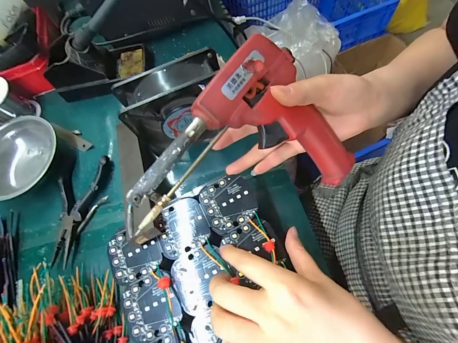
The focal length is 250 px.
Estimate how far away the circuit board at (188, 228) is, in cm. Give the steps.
Opposite edges: (176, 200), (176, 259)
Actual span ≈ 6.1 cm
Span in the image = 259 - 200 = 59 px
Depth = focal length × actual span / span in the image = 250 × 6.1 / 59 = 25.8 cm
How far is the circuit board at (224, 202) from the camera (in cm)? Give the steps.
Opposite edges: (205, 216), (254, 191)
Actual span ≈ 5.7 cm
Span in the image = √((254 - 205)² + (216 - 191)²) = 55 px
Depth = focal length × actual span / span in the image = 250 × 5.7 / 55 = 25.9 cm
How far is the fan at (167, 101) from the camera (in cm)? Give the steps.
Opposite edges: (211, 48), (130, 129)
Actual span ≈ 14.1 cm
Span in the image = √((211 - 130)² + (129 - 48)²) = 115 px
Depth = focal length × actual span / span in the image = 250 × 14.1 / 115 = 30.7 cm
